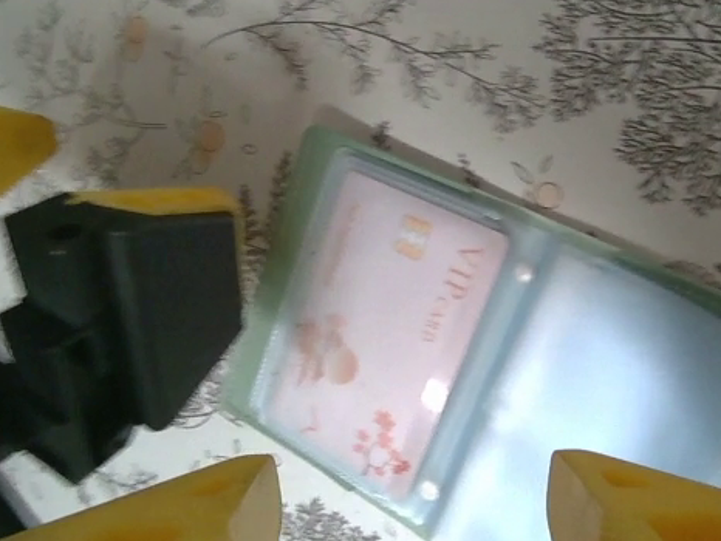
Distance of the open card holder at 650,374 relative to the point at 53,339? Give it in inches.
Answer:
~5.5 inches
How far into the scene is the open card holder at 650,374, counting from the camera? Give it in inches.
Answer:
Approximately 5.9 inches.
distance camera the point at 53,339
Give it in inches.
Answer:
The camera is 5.2 inches from the point at 53,339.
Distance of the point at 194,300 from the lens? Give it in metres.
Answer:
0.154 metres, roughly.
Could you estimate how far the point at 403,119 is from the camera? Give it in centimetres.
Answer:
Looks like 18.4 centimetres.
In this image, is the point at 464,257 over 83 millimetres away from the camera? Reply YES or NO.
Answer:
YES.
